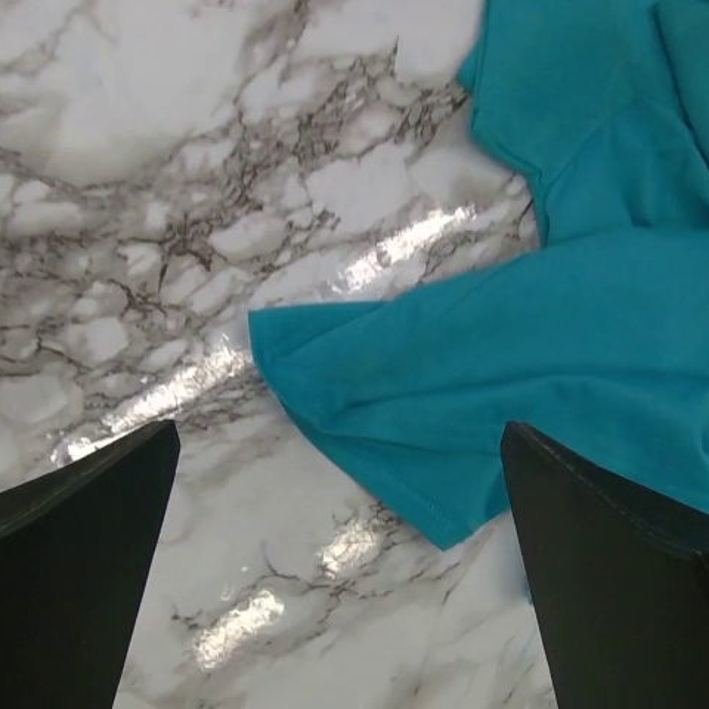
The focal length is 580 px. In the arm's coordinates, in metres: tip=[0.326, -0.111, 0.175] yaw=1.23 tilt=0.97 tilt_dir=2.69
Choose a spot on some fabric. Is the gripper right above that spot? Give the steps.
Fabric: pixel (659, 340)
Spot straight below the gripper: (301, 422)
Error right in the image ≈ 0.185 m
Error up in the image ≈ 0.042 m
Image right, in the arm's axes = (cos(yaw), sin(yaw)) = (cos(1.23), sin(1.23)) = (0.334, 0.942)
Image up, in the arm's axes = (-sin(yaw), cos(yaw)) = (-0.942, 0.334)
Move = error right × image right + error up × image up = 0.185 × (0.334, 0.942) + 0.042 × (-0.942, 0.334) = (0.022, 0.188) m
Goal = tip + move = (0.326, -0.111) + (0.022, 0.188) = (0.348, 0.077) m
Distance to move = √(0.022² + 0.188²) = 0.189 m
Lined up (within 0.02 m)? 0.189 ≥ 0.02, so no
